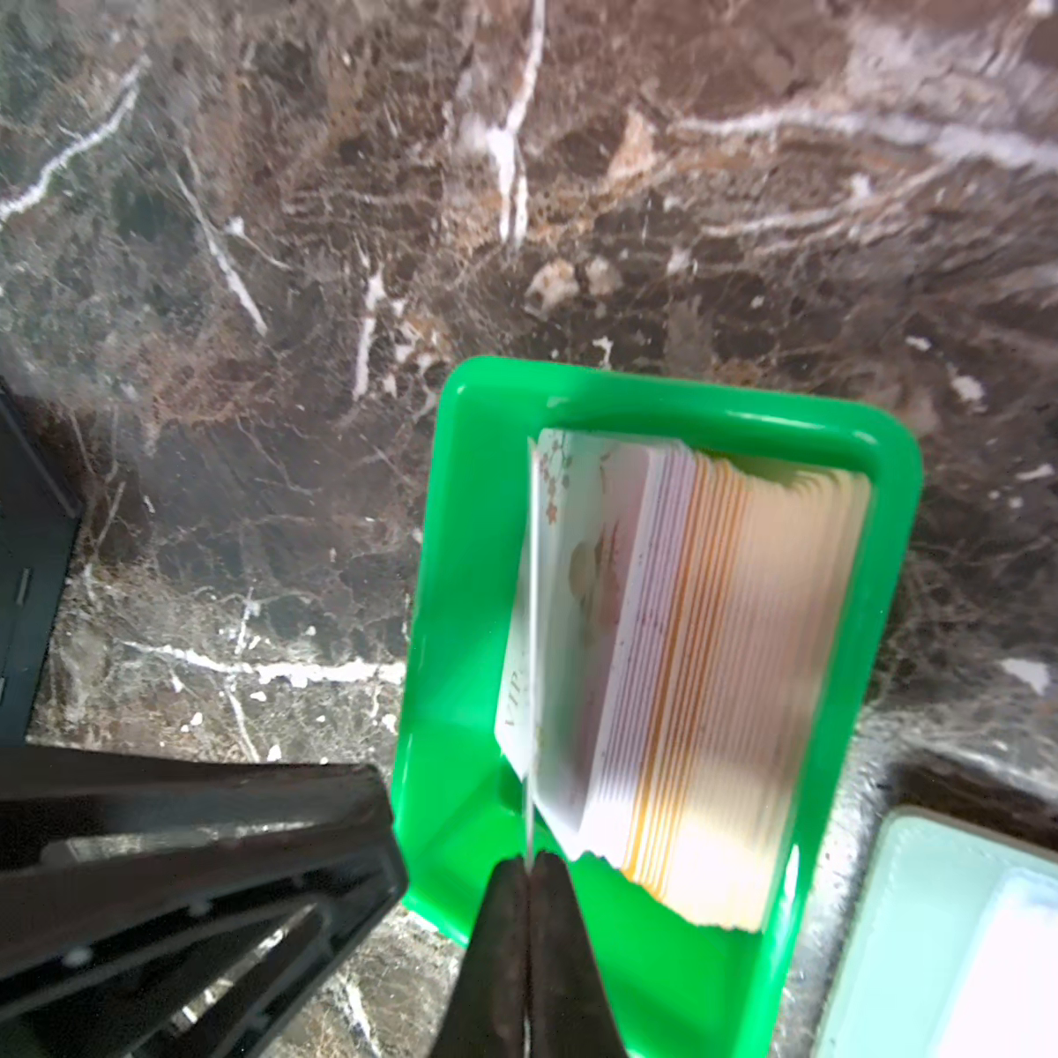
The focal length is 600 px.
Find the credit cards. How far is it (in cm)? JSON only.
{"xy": [717, 659], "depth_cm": 11.7}
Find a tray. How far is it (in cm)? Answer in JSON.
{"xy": [448, 596], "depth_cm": 15.0}
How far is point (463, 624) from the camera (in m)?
0.16
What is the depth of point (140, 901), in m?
0.09
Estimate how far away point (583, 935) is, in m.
0.07
